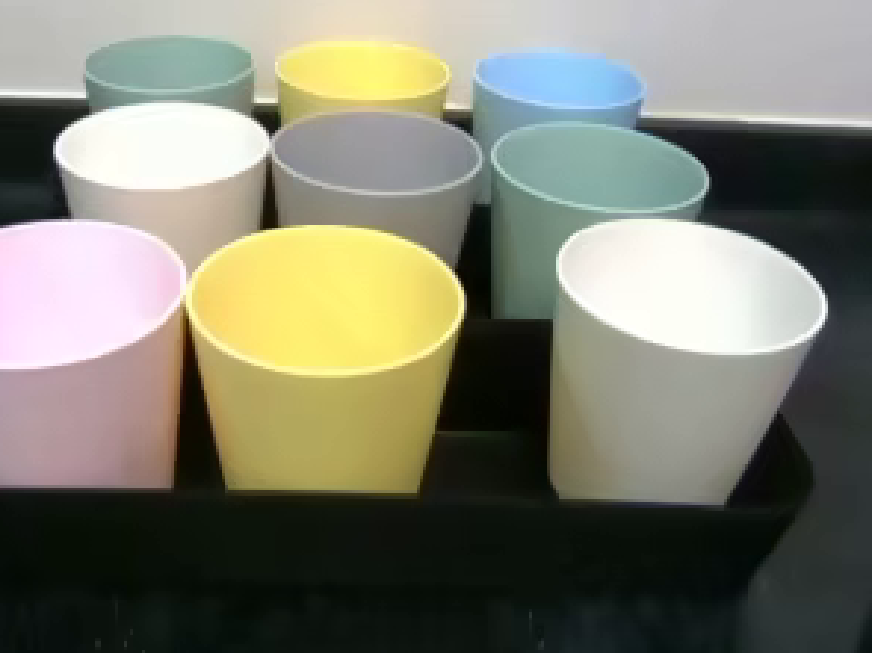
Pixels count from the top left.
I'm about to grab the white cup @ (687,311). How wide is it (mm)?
That'd be about 63 millimetres.

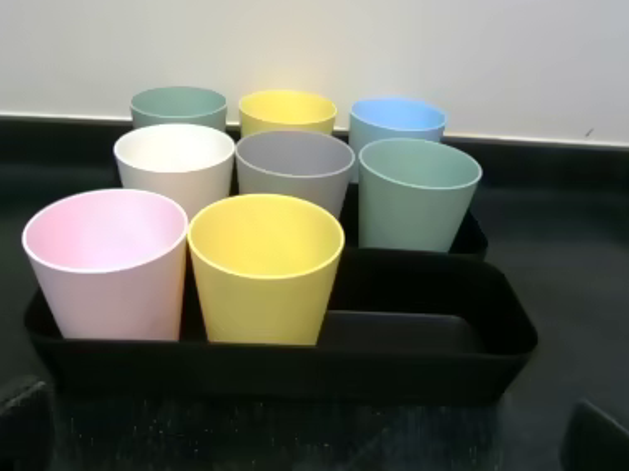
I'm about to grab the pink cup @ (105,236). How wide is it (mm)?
That'd be about 67 millimetres.

